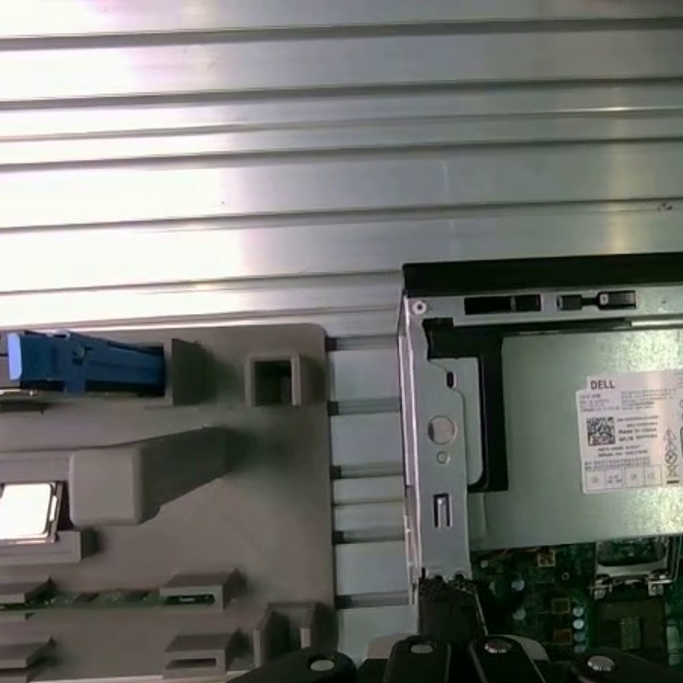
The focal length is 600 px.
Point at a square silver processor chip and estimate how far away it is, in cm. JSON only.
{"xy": [27, 506], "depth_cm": 34.7}
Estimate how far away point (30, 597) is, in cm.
33.6
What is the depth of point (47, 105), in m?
0.37
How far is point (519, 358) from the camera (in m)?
0.21
